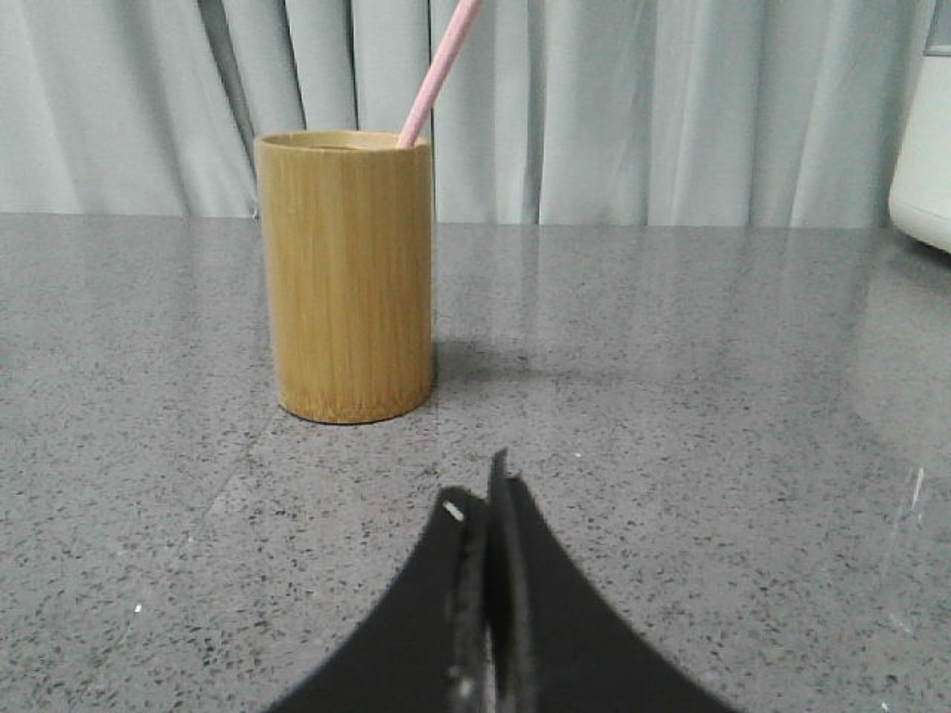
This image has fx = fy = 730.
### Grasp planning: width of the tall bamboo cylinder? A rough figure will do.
0.08 meters

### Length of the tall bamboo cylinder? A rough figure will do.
0.15 meters

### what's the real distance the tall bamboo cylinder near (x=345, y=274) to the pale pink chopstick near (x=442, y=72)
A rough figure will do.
0.10 meters

